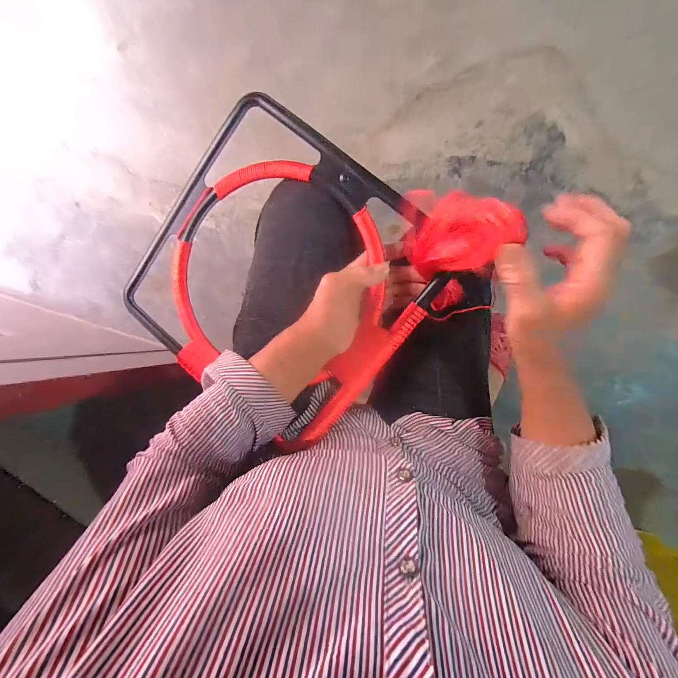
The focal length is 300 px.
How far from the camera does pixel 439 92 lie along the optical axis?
0.75 meters

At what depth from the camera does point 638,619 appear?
0.23 metres

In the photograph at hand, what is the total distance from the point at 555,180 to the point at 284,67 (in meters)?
0.79

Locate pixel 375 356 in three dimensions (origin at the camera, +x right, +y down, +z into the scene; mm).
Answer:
(43, 21, 351)

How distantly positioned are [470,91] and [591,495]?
88.5 centimetres

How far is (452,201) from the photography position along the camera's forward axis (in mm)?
293

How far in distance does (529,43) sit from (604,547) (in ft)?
3.24

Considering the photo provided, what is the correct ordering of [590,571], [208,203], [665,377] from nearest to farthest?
[590,571] < [208,203] < [665,377]

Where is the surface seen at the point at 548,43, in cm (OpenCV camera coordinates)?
(47.9, -67.8, 68.4)

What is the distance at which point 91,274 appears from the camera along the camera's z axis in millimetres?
914

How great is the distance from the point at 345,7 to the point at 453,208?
89.5cm

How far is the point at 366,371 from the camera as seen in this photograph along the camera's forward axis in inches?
13.92

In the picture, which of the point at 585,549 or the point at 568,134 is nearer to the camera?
the point at 585,549

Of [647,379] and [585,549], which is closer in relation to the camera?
[585,549]

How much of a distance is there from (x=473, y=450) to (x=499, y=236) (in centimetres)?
23.6

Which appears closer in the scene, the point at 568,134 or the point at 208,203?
the point at 208,203

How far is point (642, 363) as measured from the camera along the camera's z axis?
0.66m

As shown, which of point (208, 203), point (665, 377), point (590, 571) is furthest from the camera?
point (665, 377)

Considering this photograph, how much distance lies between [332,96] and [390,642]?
1061 millimetres

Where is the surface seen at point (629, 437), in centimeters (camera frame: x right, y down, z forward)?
(68.8, 23.3, 70.6)

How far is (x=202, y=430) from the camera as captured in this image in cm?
31.0

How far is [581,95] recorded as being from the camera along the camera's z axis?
0.69 meters

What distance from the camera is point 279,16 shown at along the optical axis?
2.583 feet
